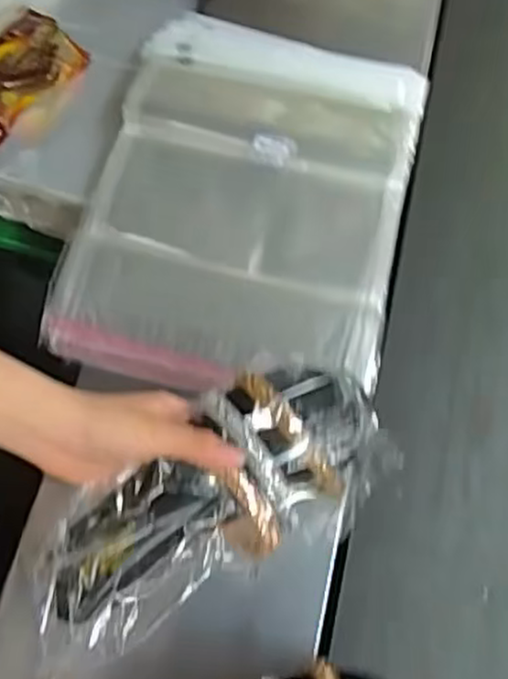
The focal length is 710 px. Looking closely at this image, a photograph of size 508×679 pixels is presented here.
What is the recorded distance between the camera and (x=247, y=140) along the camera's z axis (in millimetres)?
658

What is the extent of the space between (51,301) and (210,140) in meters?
0.212

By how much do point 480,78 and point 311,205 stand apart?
26.0 centimetres

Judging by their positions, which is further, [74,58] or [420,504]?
[74,58]

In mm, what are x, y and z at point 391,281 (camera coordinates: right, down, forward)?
(122, -53, 639)

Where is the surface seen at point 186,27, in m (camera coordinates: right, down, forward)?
(-0.070, -0.322, 0.703)

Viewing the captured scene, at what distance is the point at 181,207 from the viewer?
2.123 ft

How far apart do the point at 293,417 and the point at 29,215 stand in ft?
1.235

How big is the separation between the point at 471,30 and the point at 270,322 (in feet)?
1.348

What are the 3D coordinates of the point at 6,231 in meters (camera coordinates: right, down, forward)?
(-0.257, -0.113, 0.725)

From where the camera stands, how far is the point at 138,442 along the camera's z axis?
445 mm

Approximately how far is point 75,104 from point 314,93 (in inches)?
9.64

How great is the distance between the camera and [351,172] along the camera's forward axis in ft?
2.149

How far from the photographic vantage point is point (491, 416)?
643 mm

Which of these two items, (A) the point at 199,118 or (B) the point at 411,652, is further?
(A) the point at 199,118

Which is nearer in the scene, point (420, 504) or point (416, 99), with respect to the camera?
point (420, 504)

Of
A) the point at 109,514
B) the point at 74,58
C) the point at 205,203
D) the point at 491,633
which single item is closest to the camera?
the point at 109,514

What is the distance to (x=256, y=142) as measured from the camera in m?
0.657

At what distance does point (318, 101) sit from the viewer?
0.672m

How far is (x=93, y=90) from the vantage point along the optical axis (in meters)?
0.715

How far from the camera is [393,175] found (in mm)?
651

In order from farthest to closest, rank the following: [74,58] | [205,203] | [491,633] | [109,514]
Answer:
[74,58] > [205,203] > [491,633] > [109,514]

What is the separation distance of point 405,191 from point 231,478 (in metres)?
0.344
